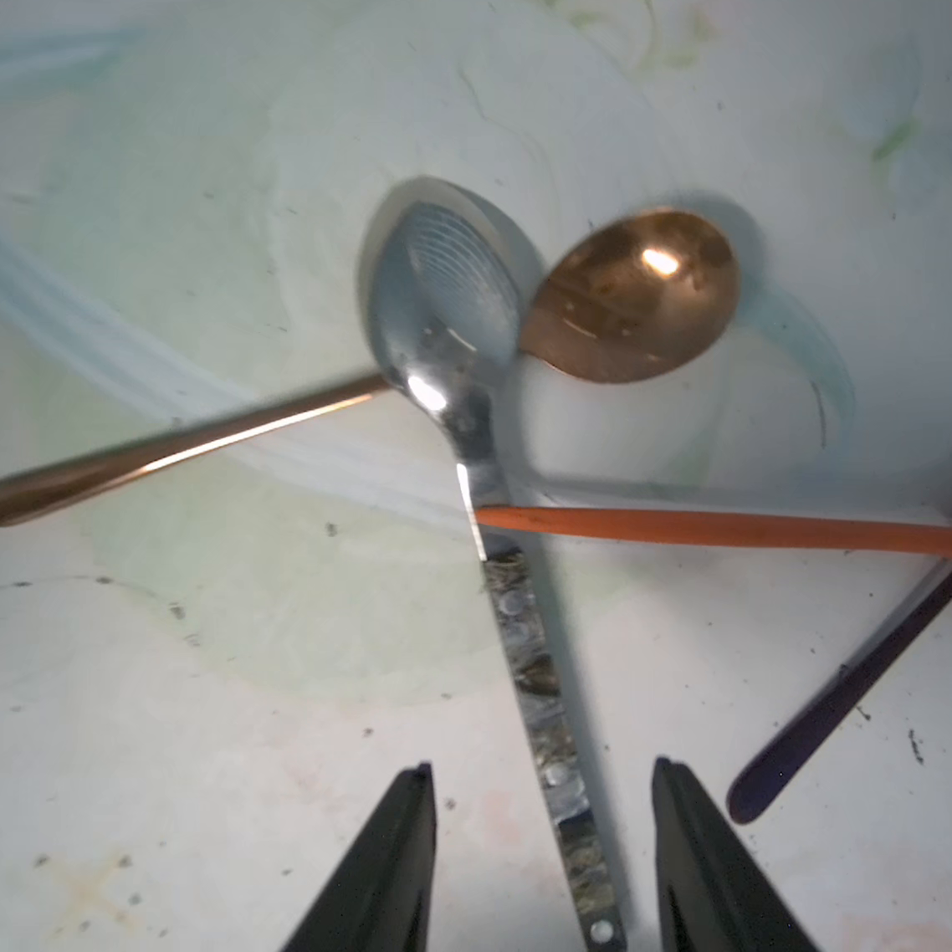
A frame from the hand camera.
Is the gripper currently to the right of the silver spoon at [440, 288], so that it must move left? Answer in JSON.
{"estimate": true}
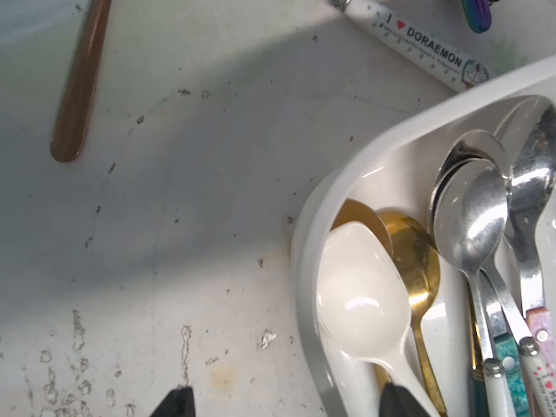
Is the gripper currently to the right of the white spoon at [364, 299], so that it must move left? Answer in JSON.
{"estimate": false}
